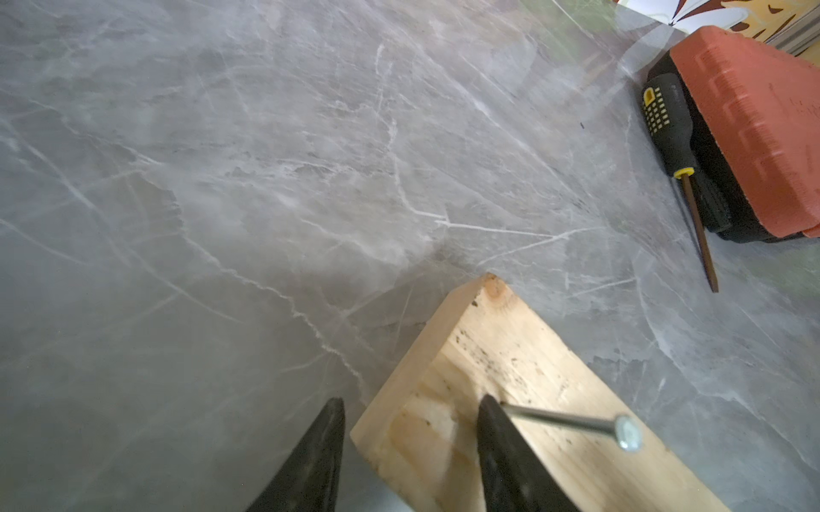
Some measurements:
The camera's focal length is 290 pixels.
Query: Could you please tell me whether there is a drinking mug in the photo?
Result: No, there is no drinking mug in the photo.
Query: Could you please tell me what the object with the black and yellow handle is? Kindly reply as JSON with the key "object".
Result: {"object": "screwdriver"}
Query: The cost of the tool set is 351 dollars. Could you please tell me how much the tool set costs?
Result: The tool set costs 351 dollars.
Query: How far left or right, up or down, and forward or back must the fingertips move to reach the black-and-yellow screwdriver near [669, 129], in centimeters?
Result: right by 23.6; up by 6.4; forward by 21.6
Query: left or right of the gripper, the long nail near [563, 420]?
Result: right
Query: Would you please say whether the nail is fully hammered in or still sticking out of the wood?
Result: Sticking out
